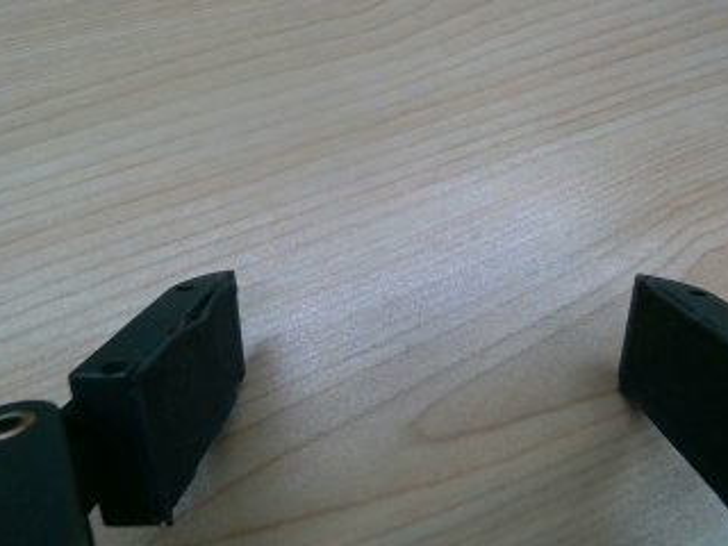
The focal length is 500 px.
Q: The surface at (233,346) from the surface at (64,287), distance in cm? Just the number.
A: 5.7
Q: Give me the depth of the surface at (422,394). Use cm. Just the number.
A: 10.6
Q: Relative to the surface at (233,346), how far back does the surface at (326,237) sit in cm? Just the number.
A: 3.4
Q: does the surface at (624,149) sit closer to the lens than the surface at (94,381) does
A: No.
